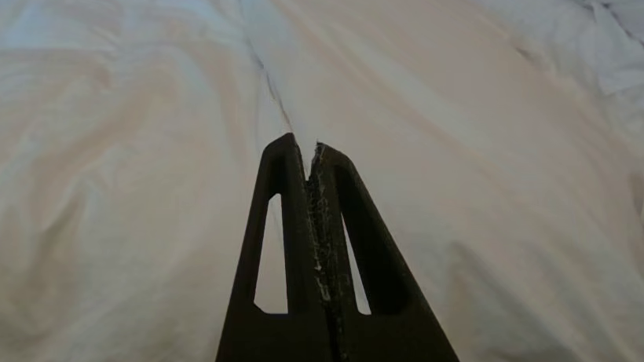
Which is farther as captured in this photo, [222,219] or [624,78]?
[624,78]

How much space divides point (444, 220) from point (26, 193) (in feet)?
1.219

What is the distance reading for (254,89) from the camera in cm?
58.7

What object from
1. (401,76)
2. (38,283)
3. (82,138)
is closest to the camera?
(38,283)

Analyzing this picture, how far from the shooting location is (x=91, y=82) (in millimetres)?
589

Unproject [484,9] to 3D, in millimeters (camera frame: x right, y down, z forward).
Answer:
(275, -294, 902)

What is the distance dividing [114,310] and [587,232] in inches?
16.49

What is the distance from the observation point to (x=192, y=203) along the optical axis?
1.497 feet

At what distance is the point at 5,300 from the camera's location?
0.396 meters

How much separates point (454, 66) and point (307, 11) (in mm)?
216

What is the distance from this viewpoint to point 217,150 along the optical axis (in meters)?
0.499

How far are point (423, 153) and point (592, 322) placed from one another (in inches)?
7.91

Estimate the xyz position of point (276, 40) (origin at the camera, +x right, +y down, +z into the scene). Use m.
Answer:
(-0.059, -0.174, 0.629)

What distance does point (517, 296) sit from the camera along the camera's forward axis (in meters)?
0.440

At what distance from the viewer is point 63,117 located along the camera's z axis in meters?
0.517

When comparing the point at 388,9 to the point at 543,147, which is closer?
the point at 543,147

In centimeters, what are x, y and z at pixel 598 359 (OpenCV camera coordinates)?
(23.4, 15.2, 45.6)

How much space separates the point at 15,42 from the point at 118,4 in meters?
0.203

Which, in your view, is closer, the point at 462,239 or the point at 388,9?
the point at 462,239

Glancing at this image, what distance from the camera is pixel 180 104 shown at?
1.823 ft

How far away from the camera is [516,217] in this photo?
46.3cm

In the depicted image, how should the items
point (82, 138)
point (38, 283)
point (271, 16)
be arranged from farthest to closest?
point (271, 16), point (82, 138), point (38, 283)

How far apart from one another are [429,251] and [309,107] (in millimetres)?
186
